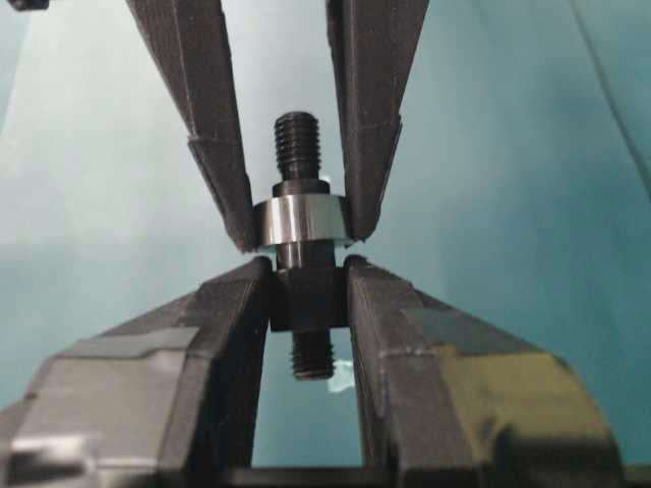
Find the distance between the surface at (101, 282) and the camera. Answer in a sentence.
In camera coordinates, the surface at (101, 282) has a depth of 31.6 centimetres.
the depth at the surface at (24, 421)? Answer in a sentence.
The surface at (24, 421) is at a depth of 7.0 centimetres.
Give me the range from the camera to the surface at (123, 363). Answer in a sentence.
The distance between the lens and the surface at (123, 363) is 7.9 centimetres.
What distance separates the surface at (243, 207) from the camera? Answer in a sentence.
Along the camera's viewing axis, the surface at (243, 207) is 15.9 centimetres out.
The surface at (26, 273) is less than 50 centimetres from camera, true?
yep
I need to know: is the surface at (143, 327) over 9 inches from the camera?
nope
